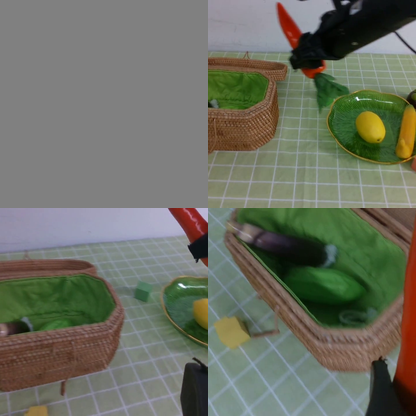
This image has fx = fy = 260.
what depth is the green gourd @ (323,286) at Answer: 0.39 m
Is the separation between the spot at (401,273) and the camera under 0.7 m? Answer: yes
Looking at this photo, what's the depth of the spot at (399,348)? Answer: 0.38 m
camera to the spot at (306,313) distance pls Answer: 0.30 m
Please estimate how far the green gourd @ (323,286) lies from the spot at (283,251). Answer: 0.08 m
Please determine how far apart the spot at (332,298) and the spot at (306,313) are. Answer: 0.11 m
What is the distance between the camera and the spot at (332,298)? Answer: 0.40 m
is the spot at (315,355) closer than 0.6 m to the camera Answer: yes
